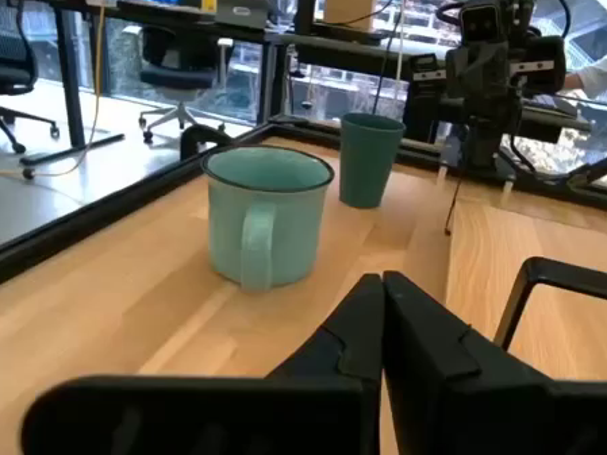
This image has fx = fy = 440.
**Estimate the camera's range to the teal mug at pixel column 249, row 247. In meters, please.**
0.320 meters

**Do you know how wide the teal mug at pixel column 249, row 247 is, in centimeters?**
9.2 centimeters

